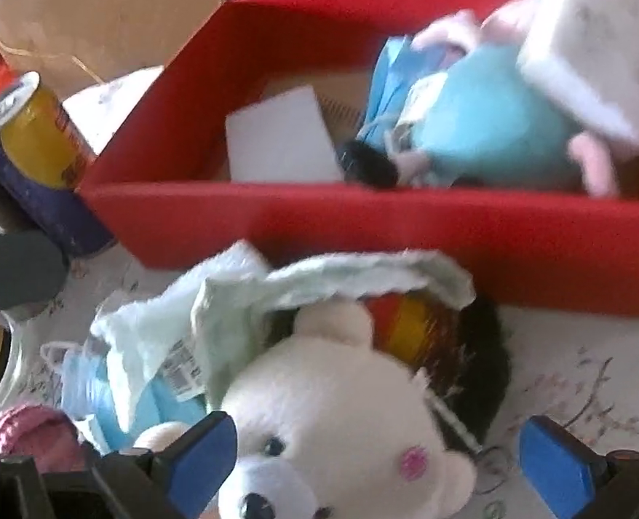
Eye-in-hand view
Looking through the camera, pixel x=437, y=135 is about 20 cm away.
Pixel x=118, y=70 and pixel x=101, y=203 differ in depth, and the closer of them is pixel x=101, y=203.
Relative to the camera, pixel x=144, y=45 sits at a depth of 72 cm.
The distance from the camera to pixel x=325, y=22 comes out to 34 cm.
